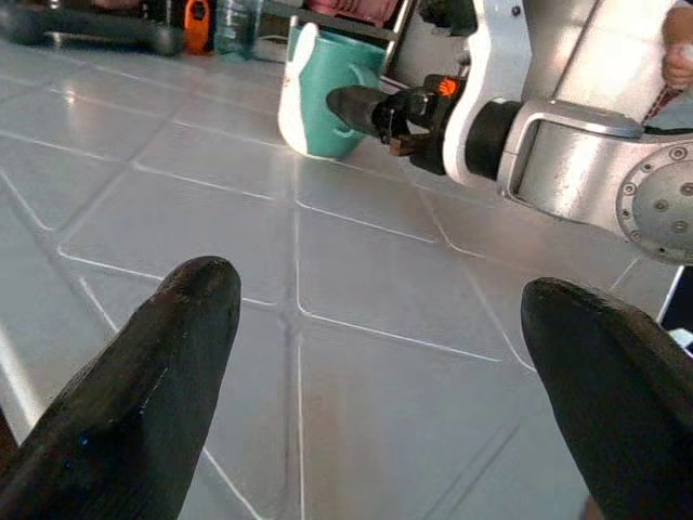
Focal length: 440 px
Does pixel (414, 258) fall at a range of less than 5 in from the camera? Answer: No
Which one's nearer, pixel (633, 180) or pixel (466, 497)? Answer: Pixel (466, 497)
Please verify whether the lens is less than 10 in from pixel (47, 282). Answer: Yes
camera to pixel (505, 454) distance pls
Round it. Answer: 6 in
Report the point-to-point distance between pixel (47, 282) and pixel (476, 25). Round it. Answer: 10 in
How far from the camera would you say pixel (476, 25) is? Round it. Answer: 10 in
